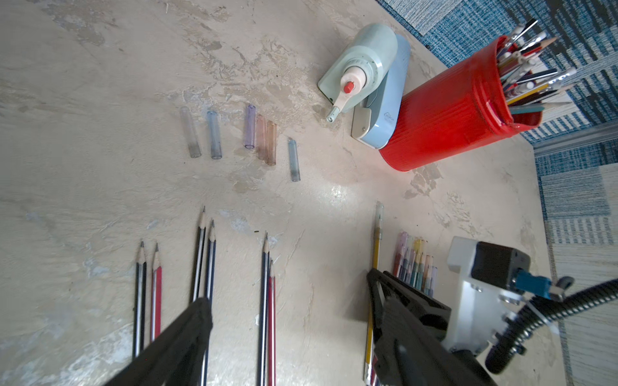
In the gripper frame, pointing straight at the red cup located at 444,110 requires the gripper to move up.
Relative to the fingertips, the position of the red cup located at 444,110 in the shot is higher.
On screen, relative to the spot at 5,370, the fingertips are higher.
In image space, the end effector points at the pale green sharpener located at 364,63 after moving up.
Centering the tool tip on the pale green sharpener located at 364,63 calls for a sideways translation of 72 millimeters right.
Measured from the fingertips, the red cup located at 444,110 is 260 millimeters away.
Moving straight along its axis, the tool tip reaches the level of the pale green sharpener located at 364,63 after 204 millimeters.
